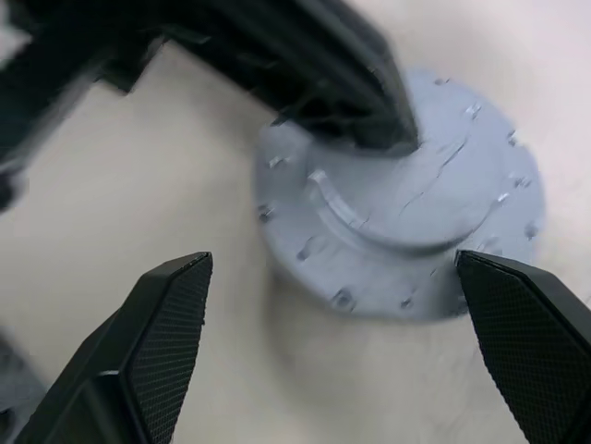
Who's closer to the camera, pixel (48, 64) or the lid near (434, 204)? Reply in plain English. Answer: Comparing how far pixel (48, 64) and the lid near (434, 204) are from the camera, the nearer is pixel (48, 64).
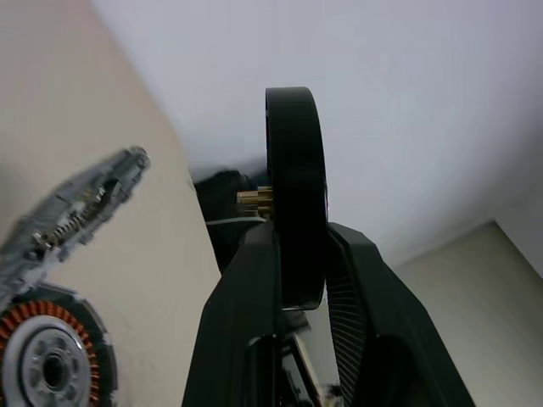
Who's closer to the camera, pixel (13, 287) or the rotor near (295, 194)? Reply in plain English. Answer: Comparing how far pixel (13, 287) and the rotor near (295, 194) are from the camera, the nearer is the rotor near (295, 194).
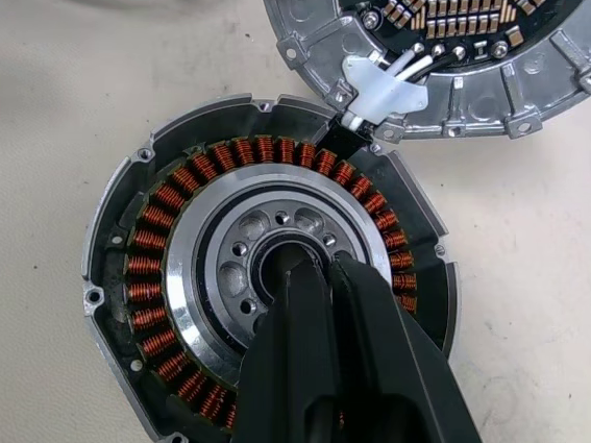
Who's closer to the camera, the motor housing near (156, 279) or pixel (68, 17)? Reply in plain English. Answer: Comparing how far the motor housing near (156, 279) and pixel (68, 17) are from the camera, the nearer is the motor housing near (156, 279).
